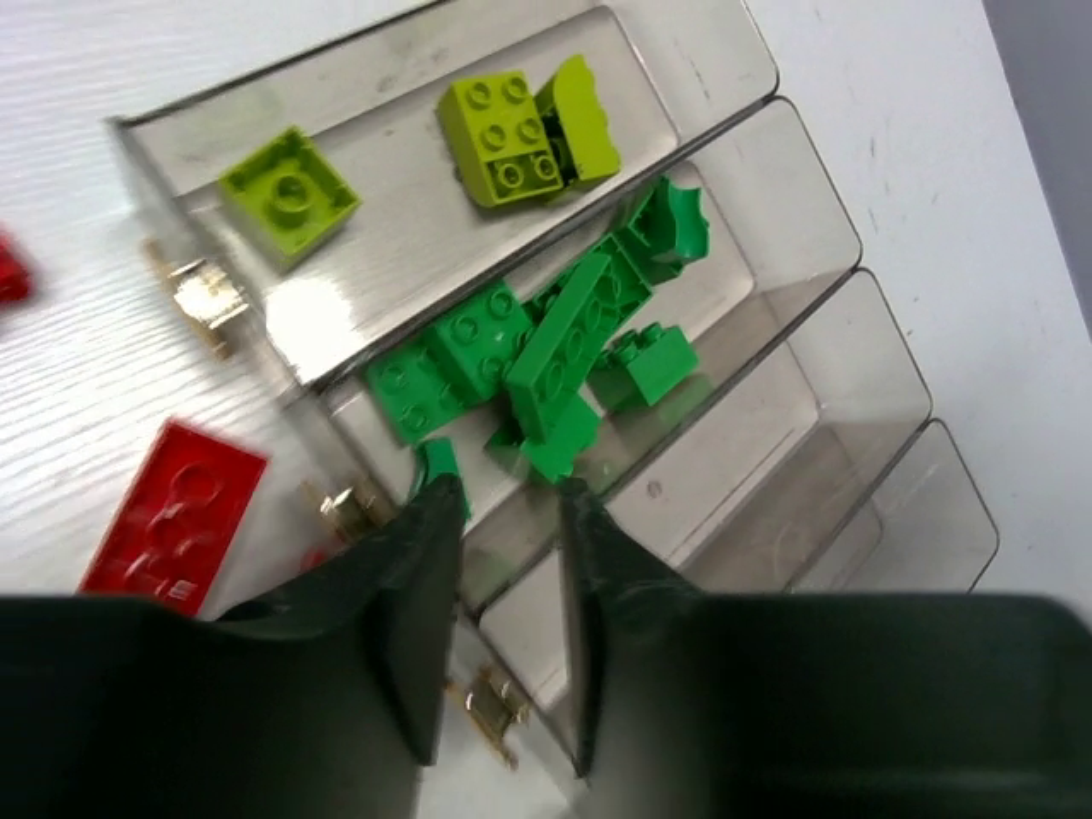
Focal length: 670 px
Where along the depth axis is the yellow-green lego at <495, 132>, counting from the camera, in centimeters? 25.1 centimeters
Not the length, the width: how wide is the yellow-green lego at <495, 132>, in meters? 0.037 meters
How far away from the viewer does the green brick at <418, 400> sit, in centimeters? 24.2 centimeters
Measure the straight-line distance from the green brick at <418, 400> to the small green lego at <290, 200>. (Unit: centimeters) 7.9 centimeters
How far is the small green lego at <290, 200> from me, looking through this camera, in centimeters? 22.0 centimeters
